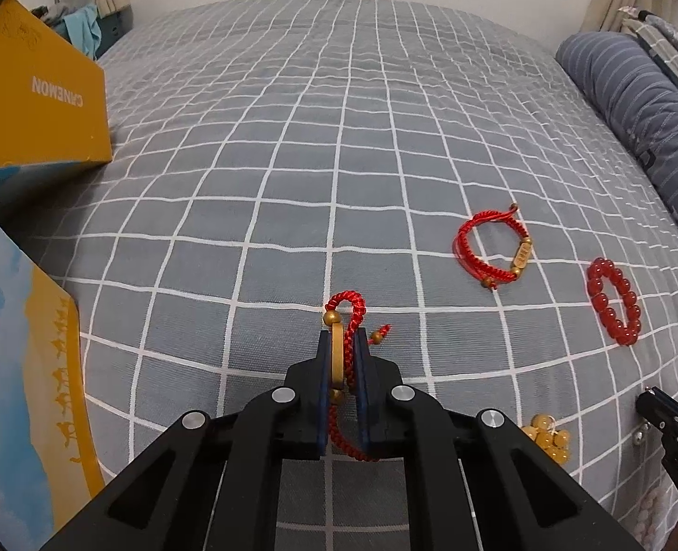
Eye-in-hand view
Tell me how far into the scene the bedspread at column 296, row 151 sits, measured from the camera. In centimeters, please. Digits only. 21.7
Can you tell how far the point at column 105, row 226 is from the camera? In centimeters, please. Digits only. 16.5
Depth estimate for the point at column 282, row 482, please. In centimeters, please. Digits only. 10.2
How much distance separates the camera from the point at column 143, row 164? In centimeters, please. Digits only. 20.9
